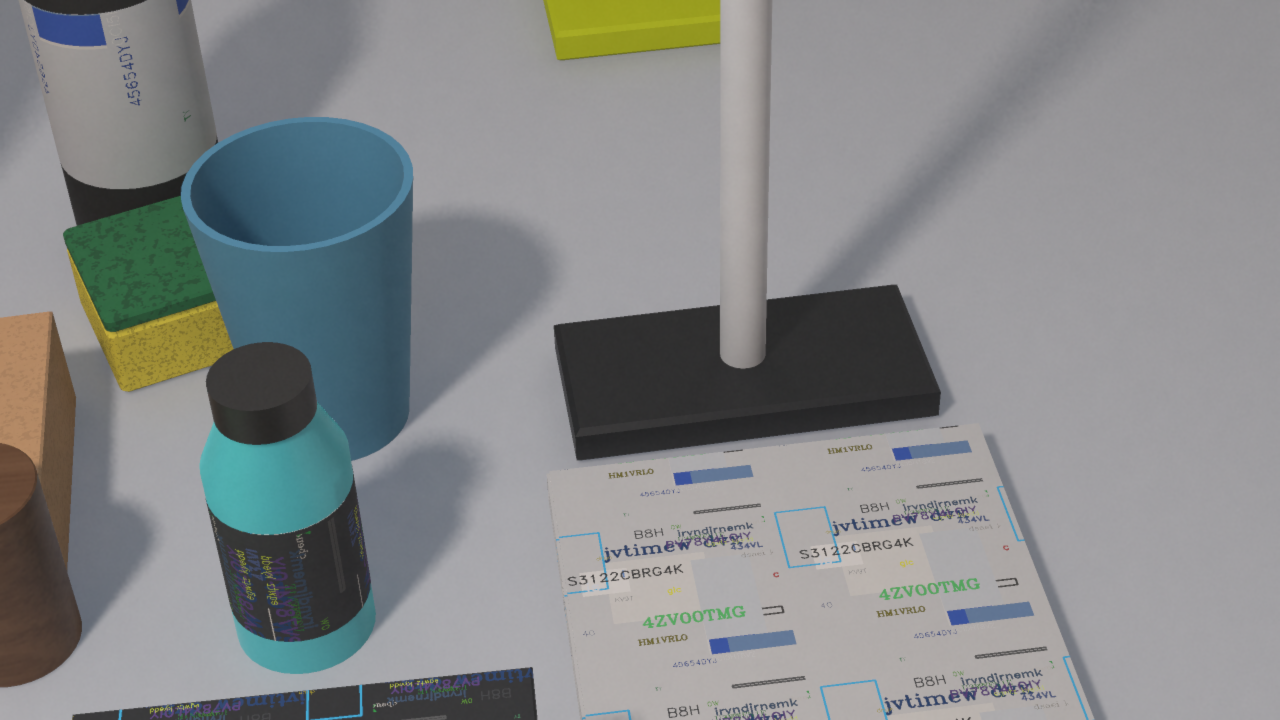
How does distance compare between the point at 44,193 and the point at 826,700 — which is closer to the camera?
the point at 826,700

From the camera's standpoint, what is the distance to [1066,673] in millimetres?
606

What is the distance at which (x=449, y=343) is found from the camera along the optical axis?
75.0 cm

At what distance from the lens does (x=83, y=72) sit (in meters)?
0.728

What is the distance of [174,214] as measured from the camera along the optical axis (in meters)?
0.756

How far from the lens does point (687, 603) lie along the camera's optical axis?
0.631m

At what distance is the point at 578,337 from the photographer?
0.727 meters

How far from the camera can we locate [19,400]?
66.8 cm

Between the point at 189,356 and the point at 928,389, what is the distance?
265 millimetres

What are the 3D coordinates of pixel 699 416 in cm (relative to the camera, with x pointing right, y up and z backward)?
(2.0, -1.9, -69.5)

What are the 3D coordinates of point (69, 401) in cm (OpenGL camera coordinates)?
(-20.1, -1.5, -71.5)

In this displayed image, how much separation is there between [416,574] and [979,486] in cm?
18.7

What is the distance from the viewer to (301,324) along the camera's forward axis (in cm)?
65.1

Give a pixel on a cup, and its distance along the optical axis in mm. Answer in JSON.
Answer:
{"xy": [318, 282], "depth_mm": 639}

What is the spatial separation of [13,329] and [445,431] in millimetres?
152

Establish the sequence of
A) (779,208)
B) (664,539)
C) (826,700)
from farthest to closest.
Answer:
1. (779,208)
2. (664,539)
3. (826,700)

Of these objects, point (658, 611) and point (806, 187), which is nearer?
point (658, 611)

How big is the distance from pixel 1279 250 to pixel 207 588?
42.1 cm
